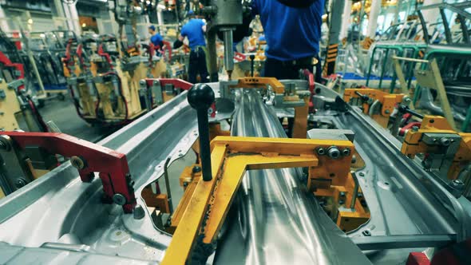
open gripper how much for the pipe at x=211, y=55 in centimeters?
The real-world width of the pipe at x=211, y=55 is close to 5 cm.
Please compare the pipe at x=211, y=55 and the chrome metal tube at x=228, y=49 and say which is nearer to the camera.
Of the pipe at x=211, y=55 and the chrome metal tube at x=228, y=49, the camera is closer to the chrome metal tube.
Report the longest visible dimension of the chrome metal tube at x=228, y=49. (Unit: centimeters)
The true length of the chrome metal tube at x=228, y=49, not its pixel size, is 20 cm.
